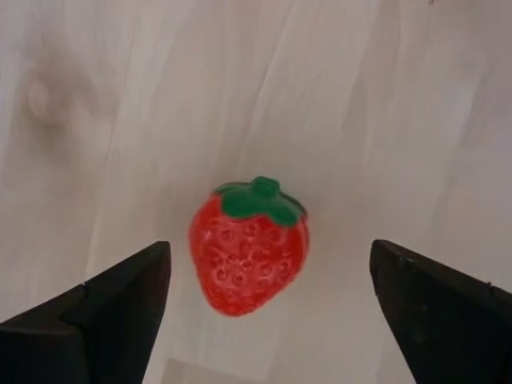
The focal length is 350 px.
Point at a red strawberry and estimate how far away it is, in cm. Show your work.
Position in the image: (246, 229)
Edge pixels: (194, 258), (307, 233)
Apparent size = sqrt((307 - 194)^2 + (258 - 233)^2) = 116 px
True size ≈ 3.9 cm
Distance = focal length * true size / apparent size = 350 * 3.9 / 116 = 11.8 cm
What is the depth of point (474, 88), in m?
0.13
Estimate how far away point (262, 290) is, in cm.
11.1
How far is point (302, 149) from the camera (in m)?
0.14
